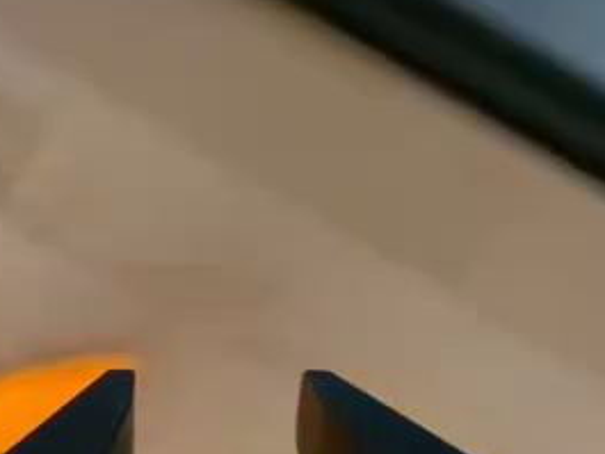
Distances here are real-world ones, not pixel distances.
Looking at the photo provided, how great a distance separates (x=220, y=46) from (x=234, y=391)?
0.106 meters

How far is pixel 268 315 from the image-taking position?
228 mm

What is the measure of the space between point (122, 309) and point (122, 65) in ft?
0.248

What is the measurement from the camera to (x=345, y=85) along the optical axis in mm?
236

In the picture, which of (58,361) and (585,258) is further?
(585,258)

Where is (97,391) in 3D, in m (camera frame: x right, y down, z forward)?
(-0.025, 0.020, 0.088)

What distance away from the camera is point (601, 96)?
24.4 centimetres

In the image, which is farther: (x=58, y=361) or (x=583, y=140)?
(x=583, y=140)

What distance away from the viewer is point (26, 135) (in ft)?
0.720

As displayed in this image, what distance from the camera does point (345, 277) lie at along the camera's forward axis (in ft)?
0.764

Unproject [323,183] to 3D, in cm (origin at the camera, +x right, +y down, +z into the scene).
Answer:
(0.5, -1.3, 23.3)

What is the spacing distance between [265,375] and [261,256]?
3.7 cm

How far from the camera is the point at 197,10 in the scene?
230 mm

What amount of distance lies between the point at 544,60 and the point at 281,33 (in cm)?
7.9

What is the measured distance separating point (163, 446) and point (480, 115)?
141 millimetres

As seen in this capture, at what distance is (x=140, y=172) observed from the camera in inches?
8.84

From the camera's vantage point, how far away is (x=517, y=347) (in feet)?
0.786

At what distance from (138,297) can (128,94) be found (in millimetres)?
63

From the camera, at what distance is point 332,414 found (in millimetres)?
94

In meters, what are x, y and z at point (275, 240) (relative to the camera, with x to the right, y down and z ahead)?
(-0.009, 0.004, 0.230)
